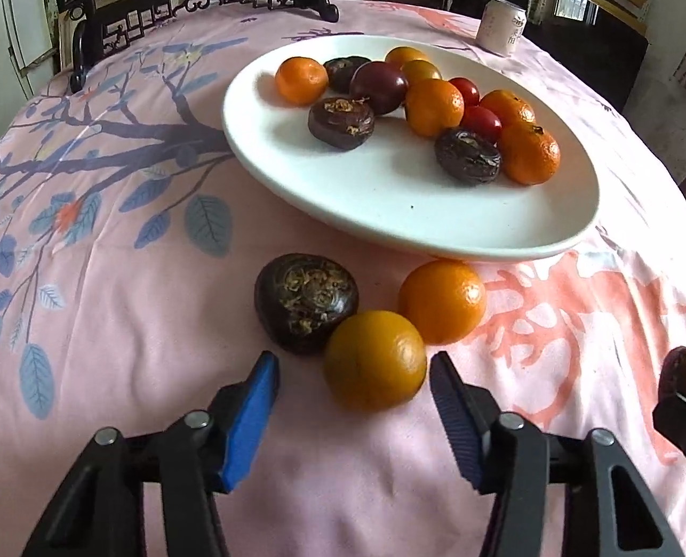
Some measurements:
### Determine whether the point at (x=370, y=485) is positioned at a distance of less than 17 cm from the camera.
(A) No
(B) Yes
B

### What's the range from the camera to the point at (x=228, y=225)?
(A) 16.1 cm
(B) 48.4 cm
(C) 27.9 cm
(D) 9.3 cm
A

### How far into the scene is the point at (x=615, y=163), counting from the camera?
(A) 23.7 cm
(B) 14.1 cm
A

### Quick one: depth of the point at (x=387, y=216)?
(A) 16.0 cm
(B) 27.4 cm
A

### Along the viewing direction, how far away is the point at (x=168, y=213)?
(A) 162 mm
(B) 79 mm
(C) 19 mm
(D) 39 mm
A

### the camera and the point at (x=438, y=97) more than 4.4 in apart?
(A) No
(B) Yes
B

